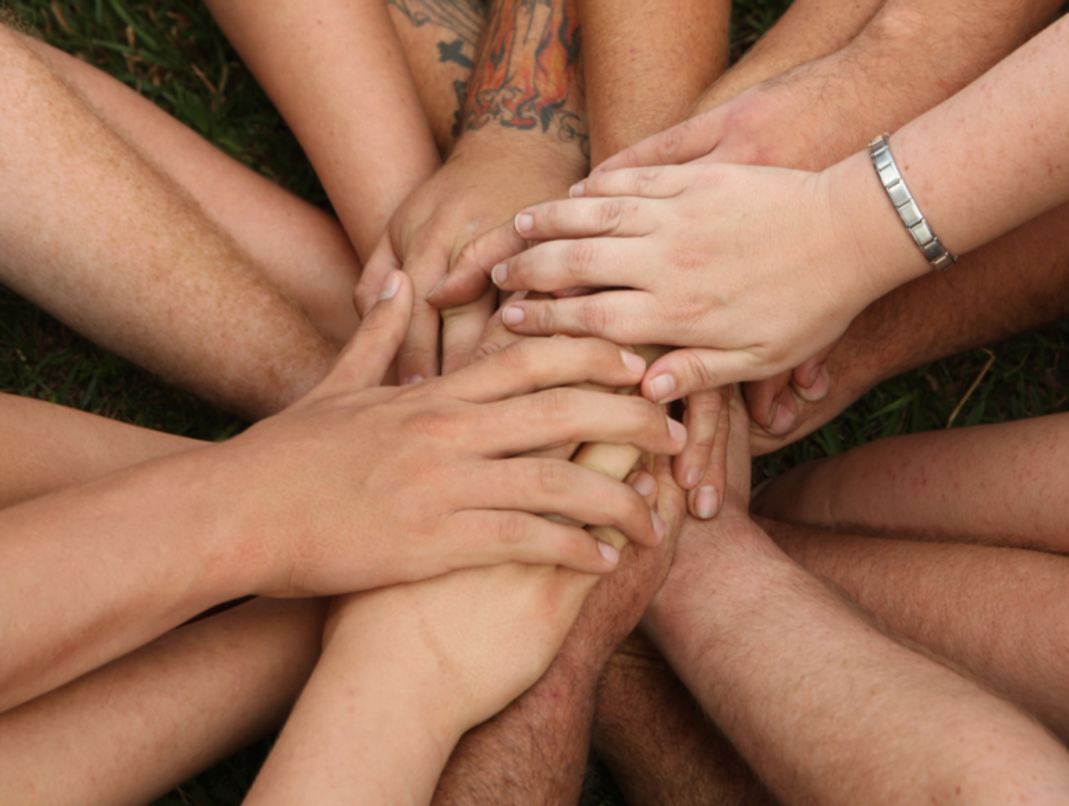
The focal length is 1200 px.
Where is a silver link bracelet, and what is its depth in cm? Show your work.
Location: (908, 205)
Endpoints: (873, 141), (944, 270)
Apparent size = √((944 − 873)² + (270 − 141)²) = 147 px
Actual size ≈ 6.0 cm
Distance = focal length × actual size / apparent size = 1200 × 6.0 / 147 = 49.0 cm
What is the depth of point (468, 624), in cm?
48.4
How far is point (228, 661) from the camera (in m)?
0.508
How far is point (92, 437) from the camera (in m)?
0.530
